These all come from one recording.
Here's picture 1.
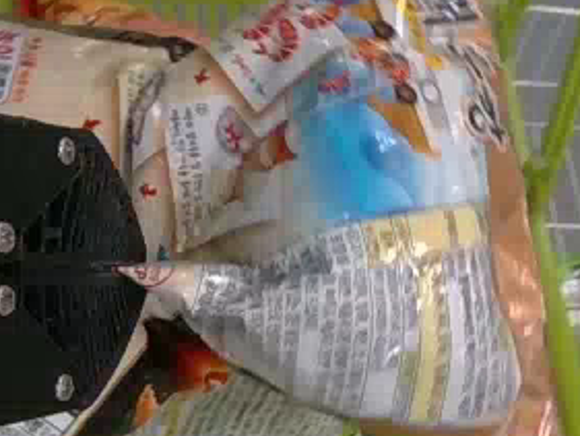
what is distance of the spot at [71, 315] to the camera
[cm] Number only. 15.6
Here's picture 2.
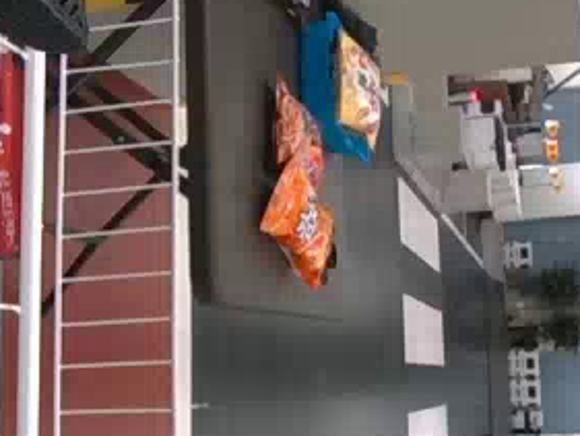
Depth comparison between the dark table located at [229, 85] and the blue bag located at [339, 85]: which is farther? blue bag
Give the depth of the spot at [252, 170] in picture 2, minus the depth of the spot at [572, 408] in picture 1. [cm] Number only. 111.3
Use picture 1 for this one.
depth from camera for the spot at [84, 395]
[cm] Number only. 15.8
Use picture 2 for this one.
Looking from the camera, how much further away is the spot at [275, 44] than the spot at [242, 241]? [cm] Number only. 20.9
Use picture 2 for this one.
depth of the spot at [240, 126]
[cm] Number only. 135.9
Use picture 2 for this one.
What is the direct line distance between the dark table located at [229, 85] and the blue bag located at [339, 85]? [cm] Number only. 34.1
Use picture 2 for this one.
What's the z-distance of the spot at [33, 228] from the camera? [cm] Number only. 53.3
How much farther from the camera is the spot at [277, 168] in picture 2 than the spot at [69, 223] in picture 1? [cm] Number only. 131.8
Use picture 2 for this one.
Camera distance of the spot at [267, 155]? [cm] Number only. 144.3
